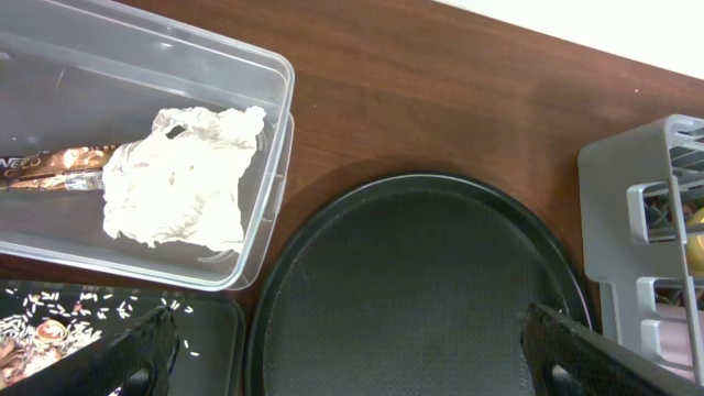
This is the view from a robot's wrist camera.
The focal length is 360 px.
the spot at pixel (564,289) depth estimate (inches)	15.7
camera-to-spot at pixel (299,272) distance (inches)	13.6
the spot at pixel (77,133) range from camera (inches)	12.9
